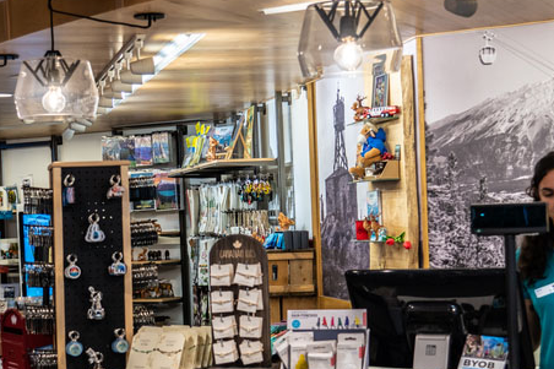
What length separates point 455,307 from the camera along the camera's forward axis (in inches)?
136

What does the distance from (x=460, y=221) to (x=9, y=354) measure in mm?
3312

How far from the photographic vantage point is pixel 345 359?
344cm

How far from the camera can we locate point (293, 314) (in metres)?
3.56

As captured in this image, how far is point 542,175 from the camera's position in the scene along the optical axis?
3.56 meters

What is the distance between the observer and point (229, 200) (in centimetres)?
974

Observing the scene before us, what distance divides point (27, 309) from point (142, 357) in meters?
1.11

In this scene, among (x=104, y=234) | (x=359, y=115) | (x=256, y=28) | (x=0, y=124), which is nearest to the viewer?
(x=104, y=234)

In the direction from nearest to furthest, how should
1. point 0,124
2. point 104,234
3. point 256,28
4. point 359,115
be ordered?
point 104,234 → point 256,28 → point 359,115 → point 0,124

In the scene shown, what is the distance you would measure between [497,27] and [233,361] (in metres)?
3.79

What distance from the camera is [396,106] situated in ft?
23.6

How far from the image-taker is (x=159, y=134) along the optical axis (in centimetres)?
1154

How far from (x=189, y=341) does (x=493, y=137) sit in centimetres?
361

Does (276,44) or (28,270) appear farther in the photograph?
(276,44)

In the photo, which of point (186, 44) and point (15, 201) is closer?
point (186, 44)

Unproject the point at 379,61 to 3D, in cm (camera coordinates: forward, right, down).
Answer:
(743, 74, -89)

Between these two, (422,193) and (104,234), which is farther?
(422,193)

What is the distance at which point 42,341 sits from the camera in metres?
4.68

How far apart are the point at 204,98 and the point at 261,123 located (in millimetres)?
686

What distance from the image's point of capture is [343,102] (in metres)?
8.28

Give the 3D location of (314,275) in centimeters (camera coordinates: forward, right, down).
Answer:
(877, 32, 79)

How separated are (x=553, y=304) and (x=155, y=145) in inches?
329

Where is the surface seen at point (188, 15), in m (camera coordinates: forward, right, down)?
(5.51, -0.49, -0.93)
